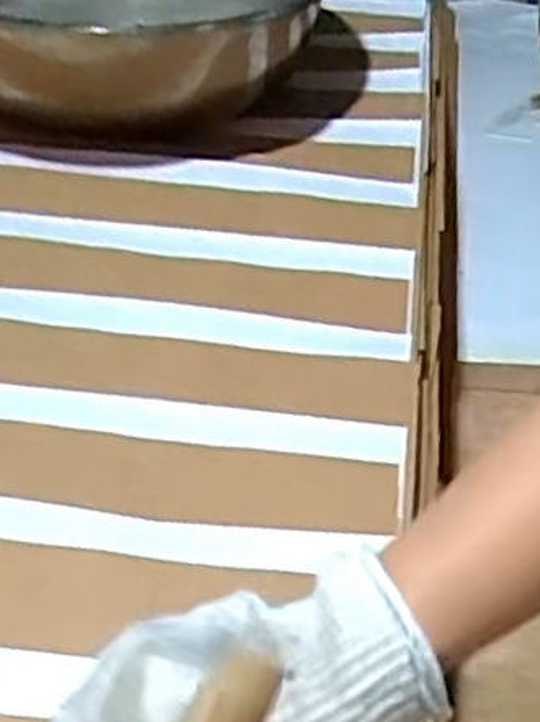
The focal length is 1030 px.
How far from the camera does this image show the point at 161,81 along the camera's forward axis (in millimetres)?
756

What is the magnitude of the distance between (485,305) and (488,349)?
4.8 cm

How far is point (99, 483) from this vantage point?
22.42 inches

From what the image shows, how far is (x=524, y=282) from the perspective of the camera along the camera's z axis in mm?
1117

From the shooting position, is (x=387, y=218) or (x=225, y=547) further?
(x=387, y=218)

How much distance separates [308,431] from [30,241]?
0.855 feet

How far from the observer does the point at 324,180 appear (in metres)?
0.765

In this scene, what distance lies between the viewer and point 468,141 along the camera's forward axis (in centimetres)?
135.4

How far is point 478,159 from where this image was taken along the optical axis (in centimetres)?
131.9

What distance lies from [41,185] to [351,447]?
0.343m

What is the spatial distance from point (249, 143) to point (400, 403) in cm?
30.5

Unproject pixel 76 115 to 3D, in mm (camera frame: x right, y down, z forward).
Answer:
(-144, -184, 803)

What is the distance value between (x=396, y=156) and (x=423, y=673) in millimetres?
577

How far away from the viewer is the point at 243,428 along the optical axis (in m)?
0.563

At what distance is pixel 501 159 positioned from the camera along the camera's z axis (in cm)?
132.1

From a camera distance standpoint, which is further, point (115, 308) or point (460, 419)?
point (460, 419)

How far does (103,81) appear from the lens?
30.13 inches

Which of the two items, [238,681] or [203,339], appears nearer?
[238,681]

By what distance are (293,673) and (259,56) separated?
0.584 metres

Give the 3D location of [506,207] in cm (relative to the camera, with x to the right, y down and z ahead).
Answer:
(28.3, -18.4, 122.2)

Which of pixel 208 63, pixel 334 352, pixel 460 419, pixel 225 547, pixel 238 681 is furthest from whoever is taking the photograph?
pixel 460 419

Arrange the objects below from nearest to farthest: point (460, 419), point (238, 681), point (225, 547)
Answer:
point (238, 681) → point (225, 547) → point (460, 419)

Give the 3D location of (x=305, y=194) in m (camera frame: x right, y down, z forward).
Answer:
(0.027, -0.122, 0.762)
